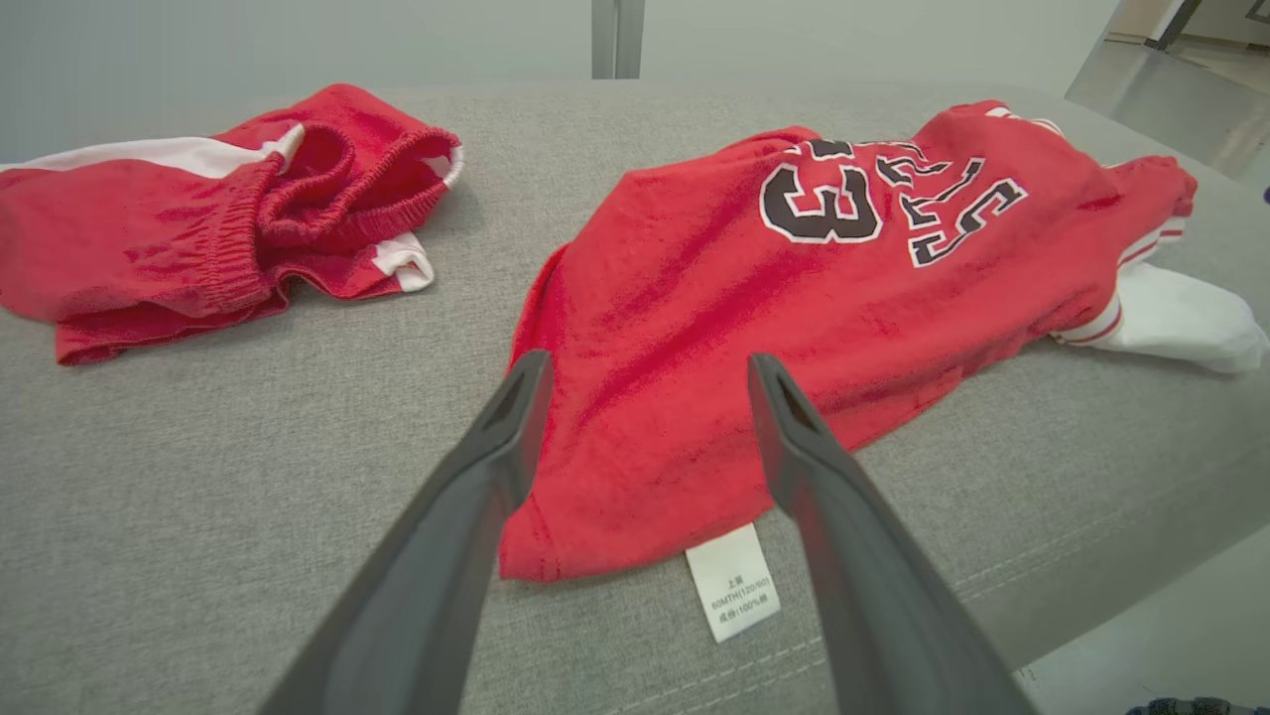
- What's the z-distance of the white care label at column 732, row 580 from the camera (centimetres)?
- Maybe 17 cm.
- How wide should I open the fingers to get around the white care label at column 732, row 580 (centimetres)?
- My estimate is 3 cm.
